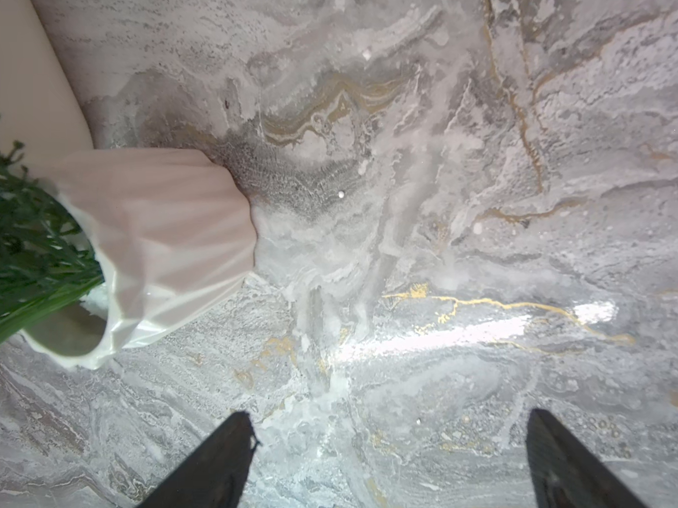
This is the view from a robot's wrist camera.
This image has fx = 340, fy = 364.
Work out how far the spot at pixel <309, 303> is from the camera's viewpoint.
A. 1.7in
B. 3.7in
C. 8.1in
C. 8.1in
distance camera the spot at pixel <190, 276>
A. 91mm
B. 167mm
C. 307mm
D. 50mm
B. 167mm
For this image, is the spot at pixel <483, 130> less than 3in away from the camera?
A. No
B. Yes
A. No
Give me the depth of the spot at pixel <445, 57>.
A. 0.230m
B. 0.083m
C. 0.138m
C. 0.138m
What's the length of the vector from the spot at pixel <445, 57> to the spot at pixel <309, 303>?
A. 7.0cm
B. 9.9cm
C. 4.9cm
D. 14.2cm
D. 14.2cm
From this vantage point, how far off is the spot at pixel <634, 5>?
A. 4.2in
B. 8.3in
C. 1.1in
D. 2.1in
A. 4.2in
